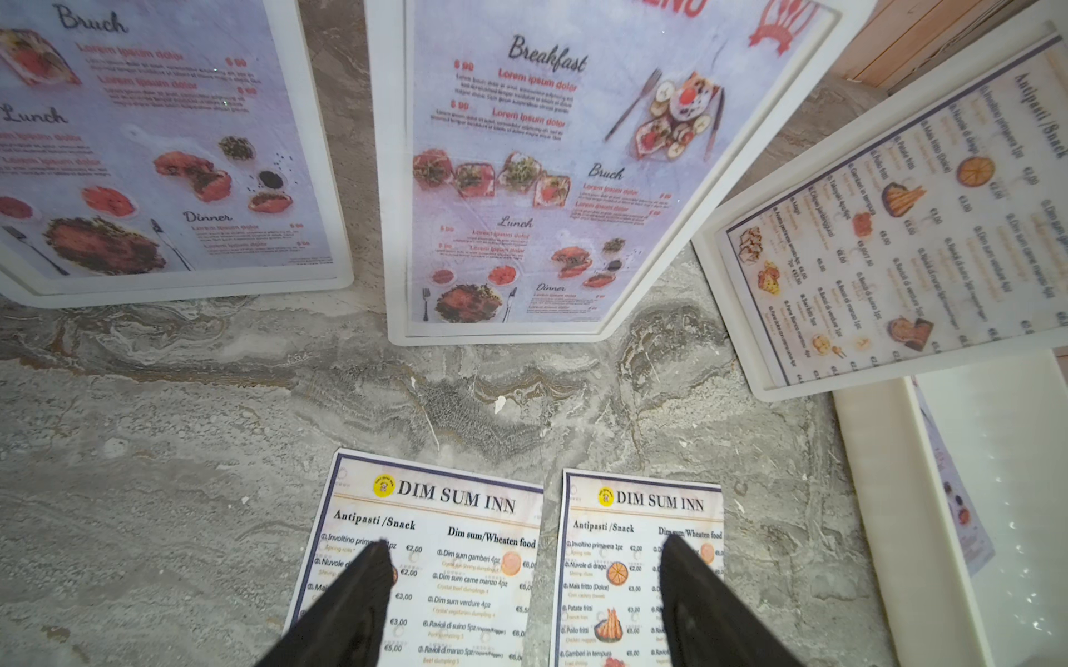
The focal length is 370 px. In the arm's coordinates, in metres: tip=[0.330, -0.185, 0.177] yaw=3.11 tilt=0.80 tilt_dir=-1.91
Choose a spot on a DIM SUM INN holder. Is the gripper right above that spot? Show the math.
DIM SUM INN holder: at (899, 107)
Spot straight below the gripper: (450, 496)
Error right in the picture: about 0.247 m
Error up in the picture: about 0.218 m
Picture right, in the arm's axes = (cos(yaw), sin(yaw)) = (cos(3.11), sin(3.11)) = (-1.000, 0.032)
Picture up, in the arm's axes = (-sin(yaw), cos(yaw)) = (-0.032, -1.000)
Move = error right * picture right + error up * picture up = 0.247 * (-1.000, 0.032) + 0.218 * (-0.032, -1.000) = (-0.254, -0.210) m
New position = tip + move = (0.330, -0.185) + (-0.254, -0.210) = (0.076, -0.395) m
Distance to move = sqrt((-0.254)^2 + (-0.210)^2) = 0.330 m
Lined up (within 0.02 m)? 0.330 >= 0.02, so no
